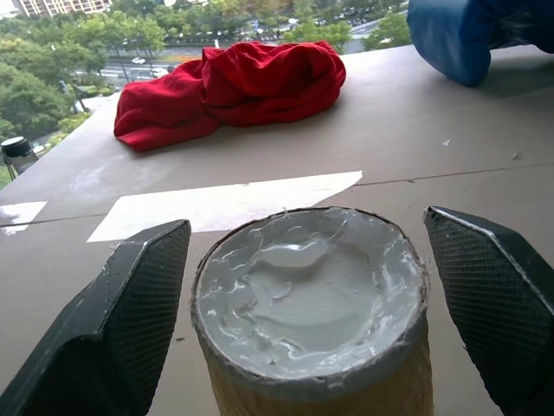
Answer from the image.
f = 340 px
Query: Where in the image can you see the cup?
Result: (311,303)
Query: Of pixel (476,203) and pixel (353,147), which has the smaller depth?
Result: pixel (476,203)
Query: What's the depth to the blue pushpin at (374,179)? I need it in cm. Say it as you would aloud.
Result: not visible
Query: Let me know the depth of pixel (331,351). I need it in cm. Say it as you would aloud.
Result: seven centimetres
